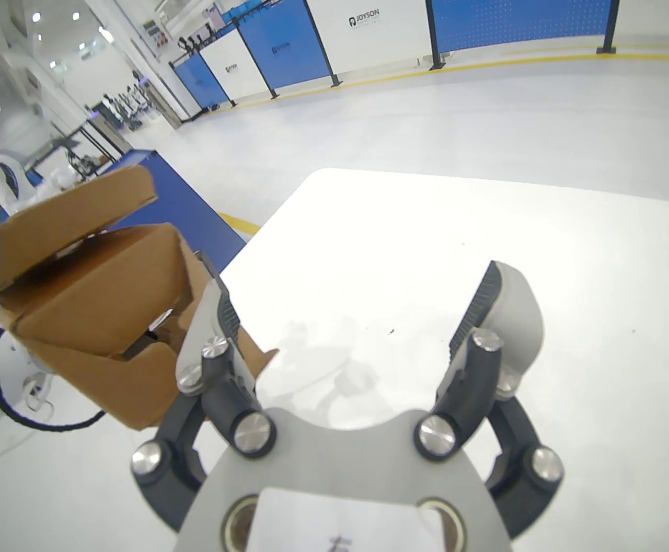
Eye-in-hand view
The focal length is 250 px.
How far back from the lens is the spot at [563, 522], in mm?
Approximately 221 mm.
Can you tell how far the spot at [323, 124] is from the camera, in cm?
Approximately 286.9 cm.
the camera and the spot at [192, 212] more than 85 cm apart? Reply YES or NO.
YES.
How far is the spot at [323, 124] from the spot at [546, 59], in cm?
Approximately 218.6 cm.
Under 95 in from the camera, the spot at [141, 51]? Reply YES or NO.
NO.
